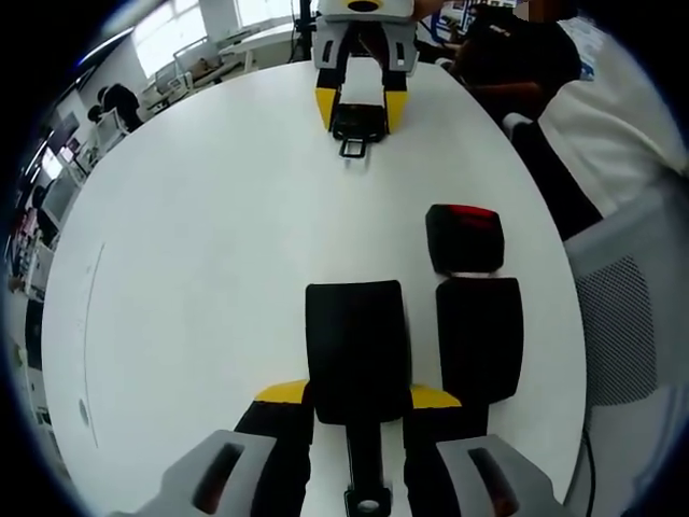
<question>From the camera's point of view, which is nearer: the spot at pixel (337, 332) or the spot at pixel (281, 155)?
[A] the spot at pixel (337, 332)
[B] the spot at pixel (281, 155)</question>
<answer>A</answer>
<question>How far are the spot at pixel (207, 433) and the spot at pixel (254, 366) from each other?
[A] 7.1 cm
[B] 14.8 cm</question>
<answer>A</answer>
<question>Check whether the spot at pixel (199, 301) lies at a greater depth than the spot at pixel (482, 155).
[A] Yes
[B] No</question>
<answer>B</answer>
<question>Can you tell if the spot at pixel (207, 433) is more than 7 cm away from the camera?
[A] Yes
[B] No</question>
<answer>A</answer>
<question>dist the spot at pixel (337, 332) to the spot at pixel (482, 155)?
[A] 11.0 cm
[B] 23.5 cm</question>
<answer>B</answer>
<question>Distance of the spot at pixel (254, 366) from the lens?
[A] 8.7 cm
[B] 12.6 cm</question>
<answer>B</answer>
